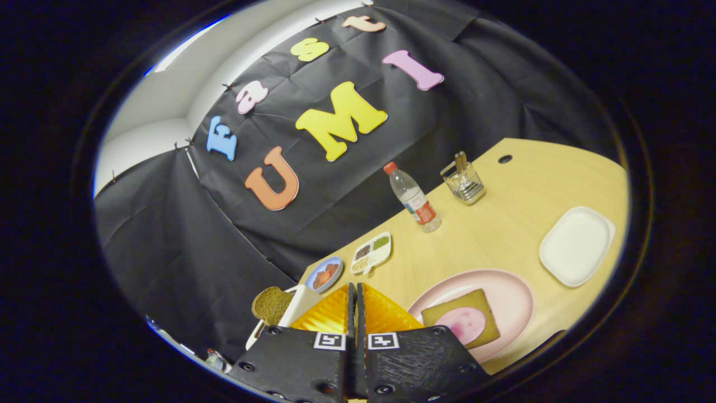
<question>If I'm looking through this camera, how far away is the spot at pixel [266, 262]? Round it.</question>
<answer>~90cm</answer>
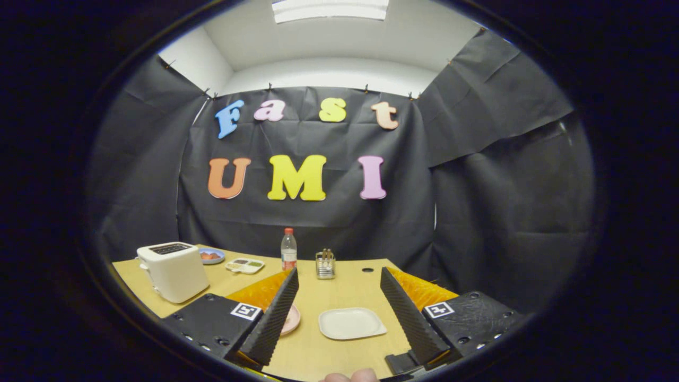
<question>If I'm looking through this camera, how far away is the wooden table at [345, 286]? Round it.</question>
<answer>~53cm</answer>
